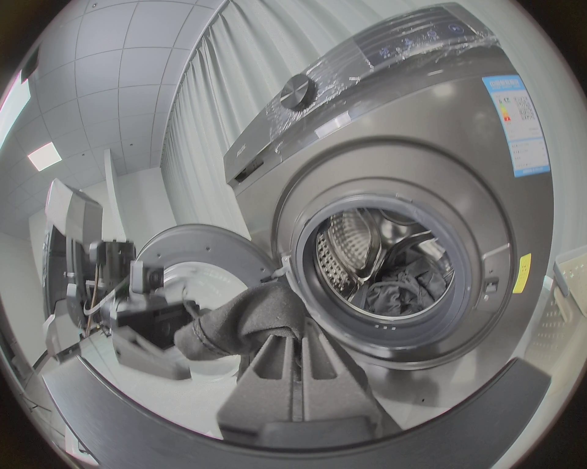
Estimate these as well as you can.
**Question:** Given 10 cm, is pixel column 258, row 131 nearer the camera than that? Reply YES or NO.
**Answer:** NO

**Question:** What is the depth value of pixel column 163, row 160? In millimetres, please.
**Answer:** The camera is 2984 mm from pixel column 163, row 160.

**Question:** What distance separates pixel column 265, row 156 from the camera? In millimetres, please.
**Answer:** Roughly 289 mm.

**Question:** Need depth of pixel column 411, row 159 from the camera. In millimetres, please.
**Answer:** Close to 153 mm.

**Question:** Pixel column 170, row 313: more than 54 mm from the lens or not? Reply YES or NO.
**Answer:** YES

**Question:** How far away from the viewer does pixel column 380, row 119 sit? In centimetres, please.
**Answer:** About 15.1 cm from the camera.

